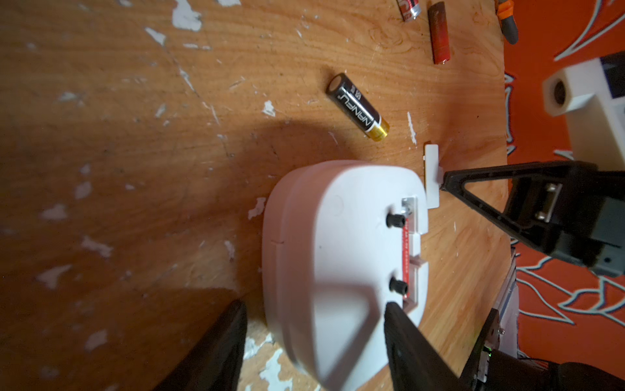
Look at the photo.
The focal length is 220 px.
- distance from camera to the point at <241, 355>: 0.094 meters
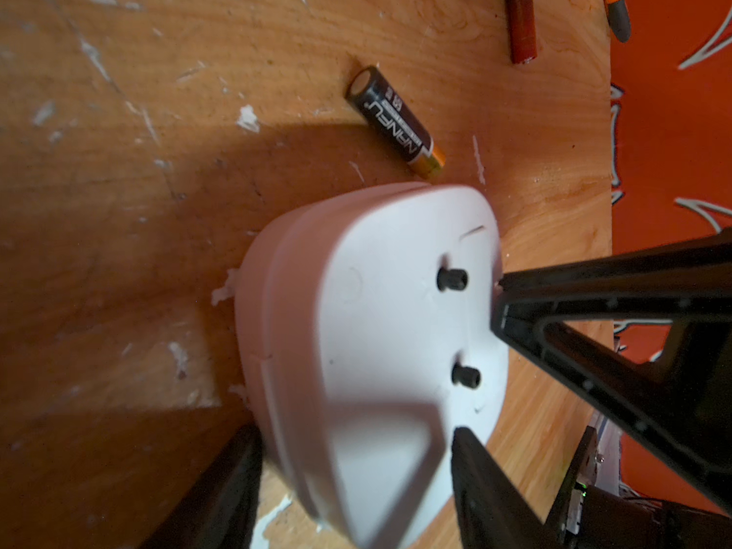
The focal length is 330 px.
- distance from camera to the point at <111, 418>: 0.074 meters
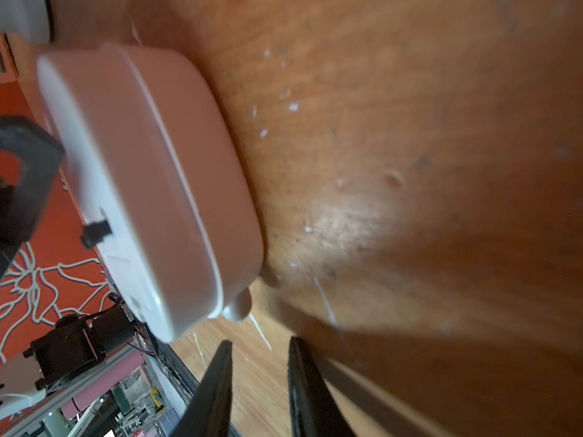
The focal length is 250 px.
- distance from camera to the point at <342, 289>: 0.073 meters
